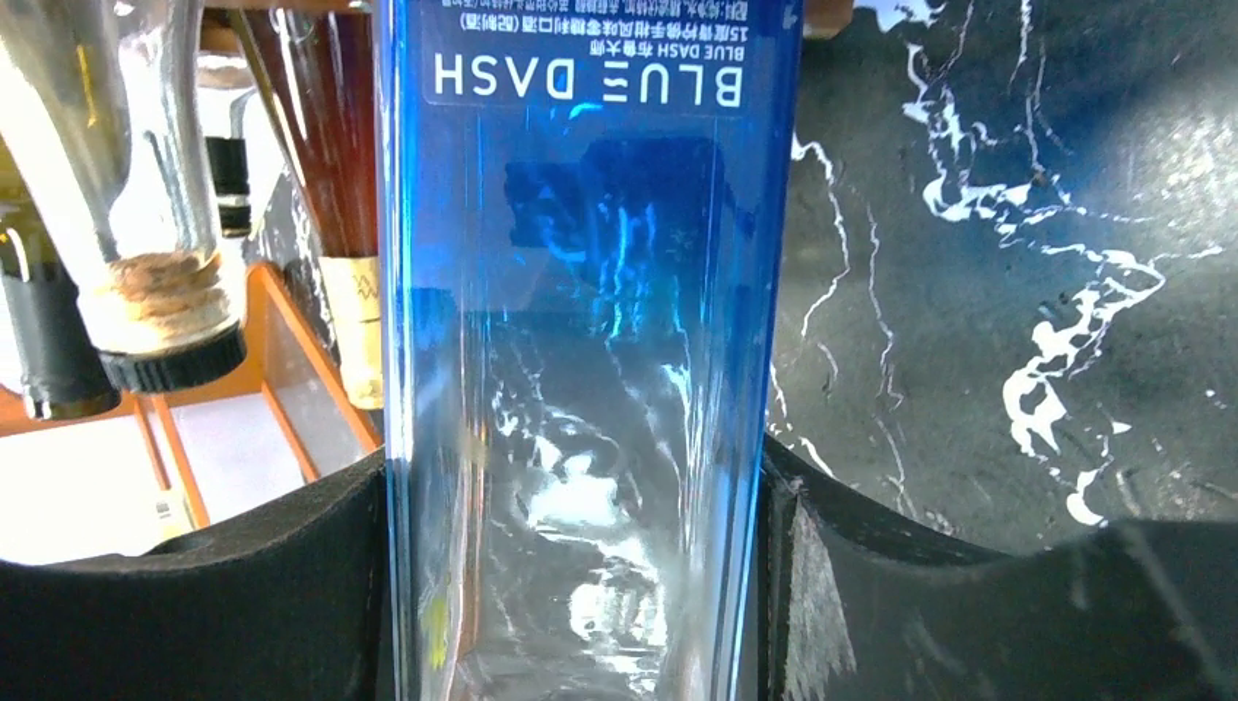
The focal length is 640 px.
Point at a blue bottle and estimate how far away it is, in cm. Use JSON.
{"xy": [586, 116], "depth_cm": 8.6}
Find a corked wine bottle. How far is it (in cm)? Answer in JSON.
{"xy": [307, 47], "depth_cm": 20.6}
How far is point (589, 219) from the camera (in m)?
0.09
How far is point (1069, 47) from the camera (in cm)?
17.7
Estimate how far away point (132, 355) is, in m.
0.14
